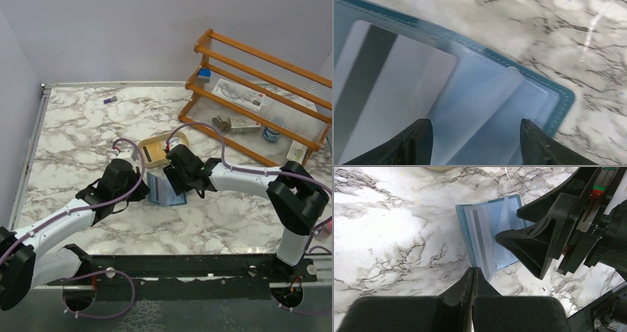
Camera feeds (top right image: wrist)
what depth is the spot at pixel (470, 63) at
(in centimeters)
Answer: I'd estimate 14.9 cm.
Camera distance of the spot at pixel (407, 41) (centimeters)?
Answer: Close to 12.8 cm.
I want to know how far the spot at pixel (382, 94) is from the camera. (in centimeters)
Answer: That's 13.5 cm.
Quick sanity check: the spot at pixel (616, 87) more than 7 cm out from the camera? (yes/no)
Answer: Yes.
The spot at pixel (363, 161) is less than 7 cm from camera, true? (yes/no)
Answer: No.
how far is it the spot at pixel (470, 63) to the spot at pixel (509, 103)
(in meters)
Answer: Approximately 0.032 m.
